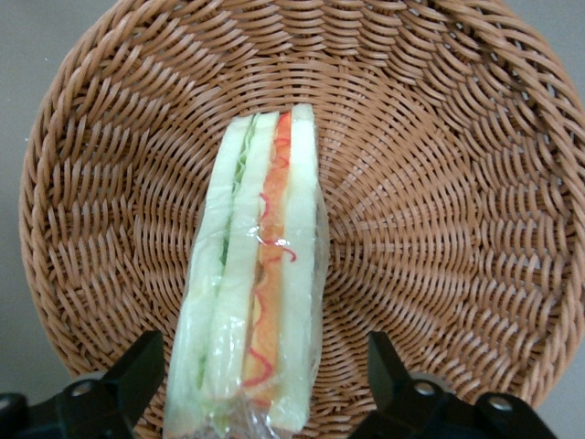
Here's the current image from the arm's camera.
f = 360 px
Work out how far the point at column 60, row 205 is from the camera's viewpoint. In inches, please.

7.6 inches

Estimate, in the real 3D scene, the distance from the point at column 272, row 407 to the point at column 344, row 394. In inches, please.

5.4 inches

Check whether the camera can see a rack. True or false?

False

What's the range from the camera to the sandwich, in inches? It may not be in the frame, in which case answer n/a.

5.1 inches

